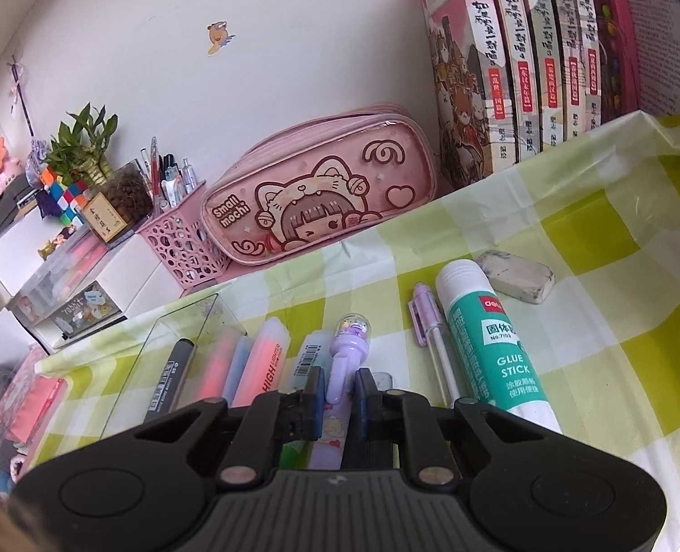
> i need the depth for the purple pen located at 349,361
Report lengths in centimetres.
~13.7 cm
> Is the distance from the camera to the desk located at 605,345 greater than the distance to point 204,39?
no
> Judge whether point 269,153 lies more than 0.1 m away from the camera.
yes
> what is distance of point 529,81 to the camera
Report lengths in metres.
~0.149 m
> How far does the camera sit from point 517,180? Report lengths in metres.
~0.182 m
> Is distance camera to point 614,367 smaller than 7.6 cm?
no
